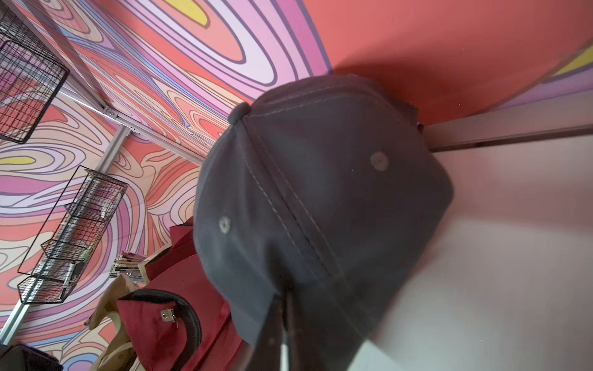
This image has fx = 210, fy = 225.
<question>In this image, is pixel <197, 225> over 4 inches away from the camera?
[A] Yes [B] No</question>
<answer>A</answer>
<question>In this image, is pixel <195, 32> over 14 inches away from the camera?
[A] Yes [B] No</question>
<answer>B</answer>
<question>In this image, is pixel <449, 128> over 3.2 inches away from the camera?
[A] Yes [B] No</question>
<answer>A</answer>
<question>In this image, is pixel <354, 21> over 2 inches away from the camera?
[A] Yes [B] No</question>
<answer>A</answer>
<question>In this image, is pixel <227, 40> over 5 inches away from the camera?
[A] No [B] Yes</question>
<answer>B</answer>
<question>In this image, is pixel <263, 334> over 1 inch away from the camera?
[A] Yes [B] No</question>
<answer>A</answer>
